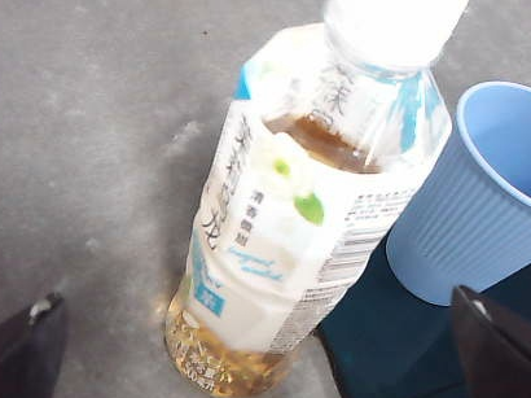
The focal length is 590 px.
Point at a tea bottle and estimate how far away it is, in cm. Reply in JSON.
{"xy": [303, 204], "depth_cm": 16.2}
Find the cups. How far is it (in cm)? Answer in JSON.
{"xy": [510, 191], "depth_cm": 24.7}
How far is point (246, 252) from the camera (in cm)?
18.9
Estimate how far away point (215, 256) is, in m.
0.203
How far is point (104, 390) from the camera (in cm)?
26.3
